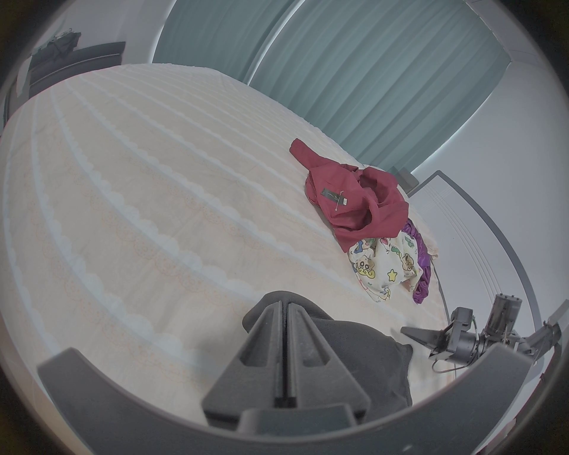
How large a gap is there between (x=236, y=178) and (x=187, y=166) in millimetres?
77

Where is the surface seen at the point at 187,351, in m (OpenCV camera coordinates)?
(-0.078, 0.100, 0.090)

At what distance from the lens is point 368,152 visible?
126.5 centimetres

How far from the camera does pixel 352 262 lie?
258 mm

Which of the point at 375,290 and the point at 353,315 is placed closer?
the point at 353,315

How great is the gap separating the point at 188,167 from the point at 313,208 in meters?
0.227

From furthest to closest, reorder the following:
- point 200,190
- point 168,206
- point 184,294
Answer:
point 200,190 > point 168,206 > point 184,294

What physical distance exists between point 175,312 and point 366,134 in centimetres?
162.9

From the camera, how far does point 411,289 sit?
0.330 m

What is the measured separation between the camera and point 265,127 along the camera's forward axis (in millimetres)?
435

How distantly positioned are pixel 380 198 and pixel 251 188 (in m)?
0.276

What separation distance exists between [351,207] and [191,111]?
0.423m

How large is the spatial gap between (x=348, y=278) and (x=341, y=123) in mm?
1420

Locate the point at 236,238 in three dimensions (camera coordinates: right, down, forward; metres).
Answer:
(-0.055, 0.013, 0.174)

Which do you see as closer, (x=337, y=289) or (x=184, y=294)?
(x=184, y=294)

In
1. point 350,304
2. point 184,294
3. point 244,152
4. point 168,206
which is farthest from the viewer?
point 244,152

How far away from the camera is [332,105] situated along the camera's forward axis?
1070mm

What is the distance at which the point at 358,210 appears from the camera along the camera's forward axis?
0.241 metres

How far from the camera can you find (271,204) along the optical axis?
9.40 inches

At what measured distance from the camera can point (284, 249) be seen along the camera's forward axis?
20.2 centimetres

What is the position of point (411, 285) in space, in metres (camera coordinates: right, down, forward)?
(0.344, 0.157, 0.326)

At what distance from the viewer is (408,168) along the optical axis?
1.236 meters
